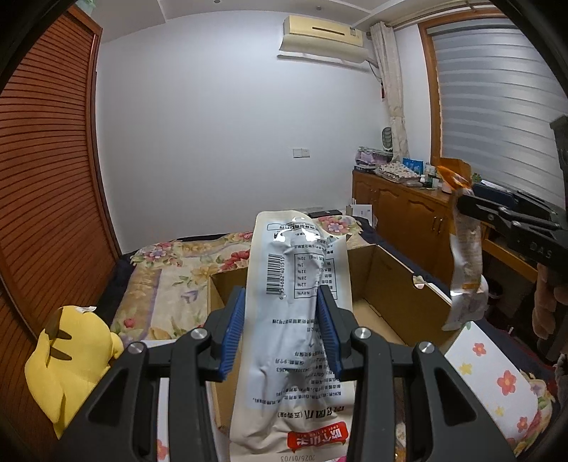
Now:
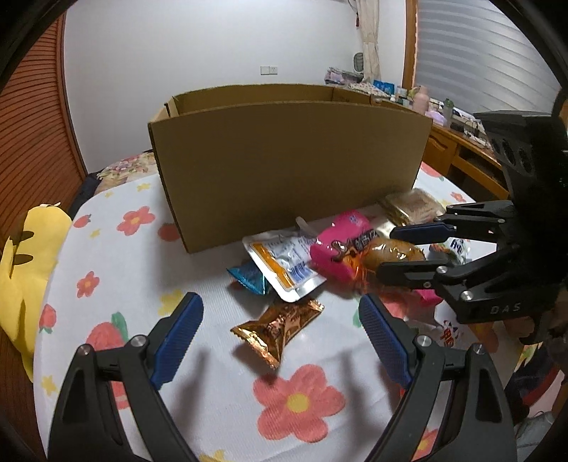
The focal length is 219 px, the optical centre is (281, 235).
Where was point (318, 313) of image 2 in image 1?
out of view
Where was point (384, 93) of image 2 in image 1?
[414, 173]
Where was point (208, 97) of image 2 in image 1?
hidden
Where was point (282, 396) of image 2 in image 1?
out of view
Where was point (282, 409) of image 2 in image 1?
out of view
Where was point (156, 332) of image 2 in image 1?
on the gripper
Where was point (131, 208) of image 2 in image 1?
hidden
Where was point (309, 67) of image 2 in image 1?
[339, 148]
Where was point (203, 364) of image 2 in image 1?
out of view
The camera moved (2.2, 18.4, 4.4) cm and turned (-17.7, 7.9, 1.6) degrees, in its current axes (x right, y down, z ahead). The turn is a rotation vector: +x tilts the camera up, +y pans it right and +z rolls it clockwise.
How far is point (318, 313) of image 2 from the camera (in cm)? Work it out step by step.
In image 1: out of view, so can't triangulate
Estimated depth ≈ 15.2 cm
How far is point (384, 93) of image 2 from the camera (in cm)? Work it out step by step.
In image 1: (414, 173)
Lens distortion: too large to triangulate
Estimated depth ≈ 145.2 cm
